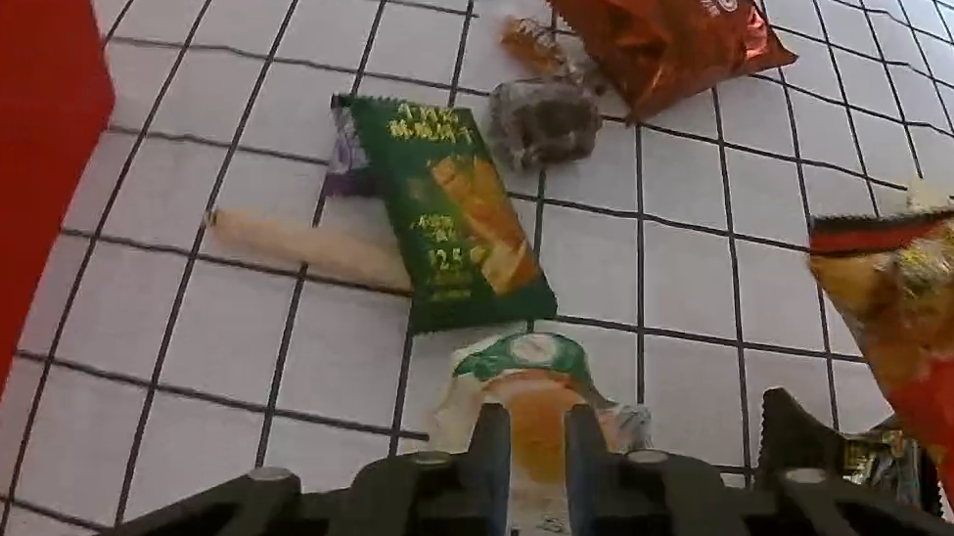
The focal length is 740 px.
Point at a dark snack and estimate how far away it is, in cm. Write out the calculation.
Pixel: (541, 122)
Endpoints: (491, 125), (599, 125)
Apparent span = 599 - 491 = 108 px
Actual span ≈ 3.9 cm
Depth = focal length × actual span / apparent span = 740 × 3.9 / 108 = 26.7 cm
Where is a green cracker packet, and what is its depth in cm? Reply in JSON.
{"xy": [471, 263], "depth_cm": 22.4}
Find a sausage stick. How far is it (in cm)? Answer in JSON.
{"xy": [275, 237], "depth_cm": 23.0}
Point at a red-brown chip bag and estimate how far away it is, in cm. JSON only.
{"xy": [666, 17], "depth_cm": 28.2}
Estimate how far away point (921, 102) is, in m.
0.36
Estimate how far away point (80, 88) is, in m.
0.21
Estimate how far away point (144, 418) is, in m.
0.19
